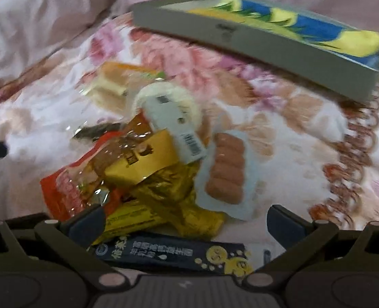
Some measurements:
What is the distance between the sausage pack located at (226, 172) and point (58, 145), measured point to point? 20.9cm
Find the distance between point (58, 145) and the camera. 28.5cm
Distance of the sausage pack located at (226, 172) from the lens? 21.2cm
